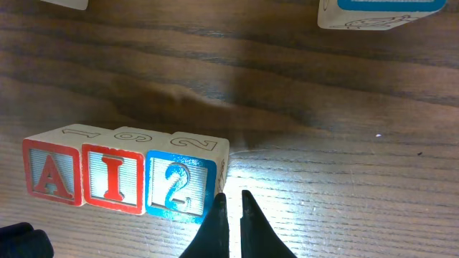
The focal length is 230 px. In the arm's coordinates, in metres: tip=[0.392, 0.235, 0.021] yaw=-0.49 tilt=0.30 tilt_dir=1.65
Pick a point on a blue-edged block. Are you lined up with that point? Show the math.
Blue-edged block: at (196, 190)
Where the gripper would land: (236, 185)
Gap right in the image ≈ -0.012 m
Gap up in the image ≈ 0.010 m (measured parallel to the ground, though from here the point appears below the landing spot)
Image right, in the arm's axes = (cos(yaw), sin(yaw)) = (cos(-0.49), sin(-0.49)) = (0.882, -0.471)
Image up, in the arm's axes = (-sin(yaw), cos(yaw)) = (0.471, 0.882)
Move = gap right * image right + gap up * image up = -0.012 * (0.882, -0.471) + 0.010 * (0.471, 0.882) = (-0.006, 0.014) m
Goal = tip + move = (0.392, 0.235) + (-0.006, 0.014) = (0.386, 0.249) m
Length of the move = sqrt((-0.006)^2 + 0.014^2) = 0.015 m
Lined up (within 0.02 m)? 0.015 < 0.02, so yes
